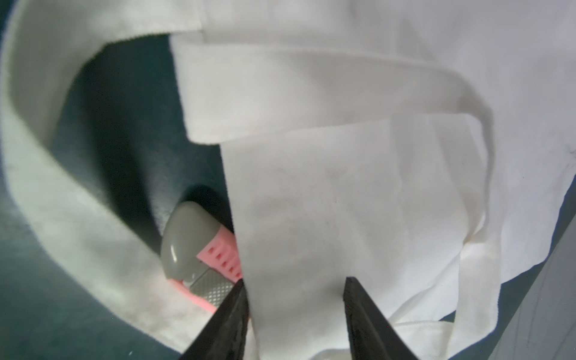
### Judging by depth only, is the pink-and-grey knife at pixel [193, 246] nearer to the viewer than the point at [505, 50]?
yep

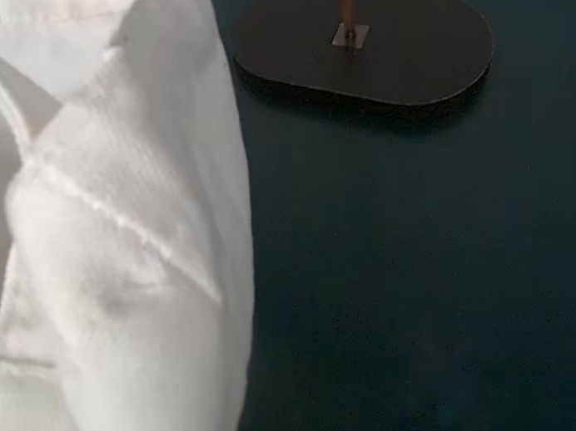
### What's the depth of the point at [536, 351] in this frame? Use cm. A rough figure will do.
From where the picture was taken, the point at [536, 351] is about 39 cm away.

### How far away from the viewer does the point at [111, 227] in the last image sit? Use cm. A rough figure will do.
The point at [111, 227] in the last image is at a depth of 9 cm.

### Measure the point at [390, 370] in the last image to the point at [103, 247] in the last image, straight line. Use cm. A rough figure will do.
The 3D distance between the point at [390, 370] in the last image and the point at [103, 247] in the last image comes to 32 cm.

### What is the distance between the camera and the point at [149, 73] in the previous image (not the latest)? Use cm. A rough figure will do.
The depth of the point at [149, 73] in the previous image (not the latest) is 8 cm.

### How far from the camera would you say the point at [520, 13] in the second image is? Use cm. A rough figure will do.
Along the camera's viewing axis, the point at [520, 13] in the second image is 53 cm out.

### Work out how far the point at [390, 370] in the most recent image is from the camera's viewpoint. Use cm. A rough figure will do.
The estimated depth of the point at [390, 370] in the most recent image from the camera is 38 cm.

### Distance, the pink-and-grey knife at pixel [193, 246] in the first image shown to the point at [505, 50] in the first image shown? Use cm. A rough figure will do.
The distance separating the pink-and-grey knife at pixel [193, 246] in the first image shown and the point at [505, 50] in the first image shown is roughly 24 cm.

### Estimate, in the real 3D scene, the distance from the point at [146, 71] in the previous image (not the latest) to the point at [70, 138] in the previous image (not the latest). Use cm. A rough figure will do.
The vector from the point at [146, 71] in the previous image (not the latest) to the point at [70, 138] in the previous image (not the latest) has a length of 4 cm.

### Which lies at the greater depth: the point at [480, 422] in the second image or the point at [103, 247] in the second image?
Ranking the point at [480, 422] in the second image and the point at [103, 247] in the second image by depth, the farther comes out as the point at [480, 422] in the second image.

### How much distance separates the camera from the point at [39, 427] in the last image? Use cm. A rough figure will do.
From where the picture was taken, the point at [39, 427] in the last image is about 10 cm away.

